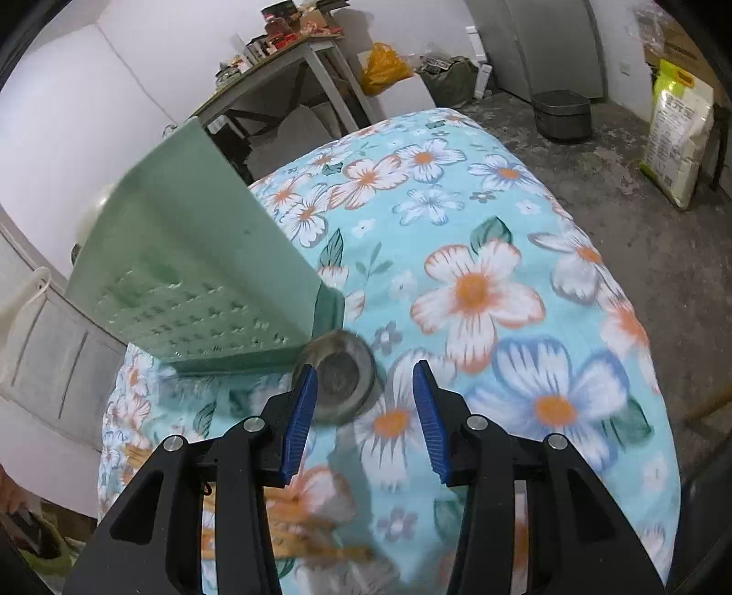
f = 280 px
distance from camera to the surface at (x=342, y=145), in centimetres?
29.9 cm
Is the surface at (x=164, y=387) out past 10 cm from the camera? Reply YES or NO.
YES
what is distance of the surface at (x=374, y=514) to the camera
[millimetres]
99 mm
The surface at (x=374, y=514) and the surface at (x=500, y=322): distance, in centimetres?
10.5 cm
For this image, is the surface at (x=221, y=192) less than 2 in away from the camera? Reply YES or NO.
NO
